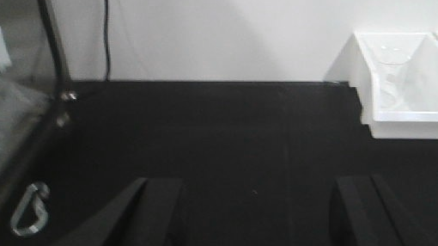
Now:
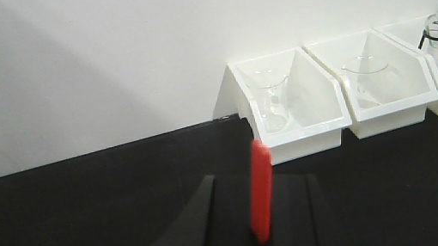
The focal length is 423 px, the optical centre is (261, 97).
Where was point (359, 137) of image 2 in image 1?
out of view
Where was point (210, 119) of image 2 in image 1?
[321, 80]
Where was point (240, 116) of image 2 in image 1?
[350, 85]
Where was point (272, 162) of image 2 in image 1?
[375, 135]
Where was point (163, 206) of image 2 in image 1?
[268, 145]
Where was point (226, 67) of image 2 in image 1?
[351, 35]
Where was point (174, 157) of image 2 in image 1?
[283, 106]
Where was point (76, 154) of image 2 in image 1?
[198, 79]
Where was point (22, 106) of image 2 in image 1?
[168, 25]
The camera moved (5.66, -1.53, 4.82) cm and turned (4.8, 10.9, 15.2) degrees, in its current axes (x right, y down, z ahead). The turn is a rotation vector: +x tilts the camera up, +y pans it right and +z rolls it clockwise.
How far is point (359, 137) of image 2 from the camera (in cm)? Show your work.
In image 1: out of view, so can't triangulate
Depth by eye ≈ 73.1 cm
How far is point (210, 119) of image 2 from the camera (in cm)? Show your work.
In image 1: (321, 80)
Lens distortion: small
With the camera's turn undone = (321, 80) rotated by (-4.8, -10.9, -15.2) degrees = (239, 111)
Shift in x = 239 - 210 = 29 px
Pixels from centre = 239 - 261 = -22 px
Depth = (focal length * move right - pixels from centre * move ahead) / shift = (423 * 5.66 - (-22) * 4.82) / 29 = (2394.18 - (-106.04)) / 29 = 2500.22 / 29 = 86.2 cm
